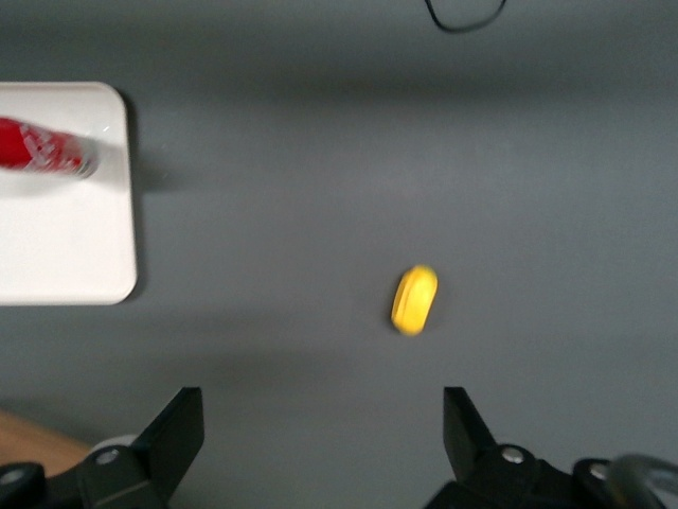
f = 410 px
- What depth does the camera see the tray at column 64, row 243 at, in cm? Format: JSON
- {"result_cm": 51.2}
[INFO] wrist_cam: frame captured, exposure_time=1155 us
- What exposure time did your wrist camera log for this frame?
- The logged exposure time was 1155 us.
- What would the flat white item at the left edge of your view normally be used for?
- Holding or carrying things
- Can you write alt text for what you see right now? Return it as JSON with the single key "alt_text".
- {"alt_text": "A small yellow object on a grey surface, with a red can-like item on a white tray at the left and black gripper fingers along the bottom edge."}
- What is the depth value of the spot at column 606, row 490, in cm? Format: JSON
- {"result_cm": 8.3}
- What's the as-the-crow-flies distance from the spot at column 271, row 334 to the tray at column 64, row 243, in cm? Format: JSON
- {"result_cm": 28.7}
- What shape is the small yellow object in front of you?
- Elongated with rounded ends
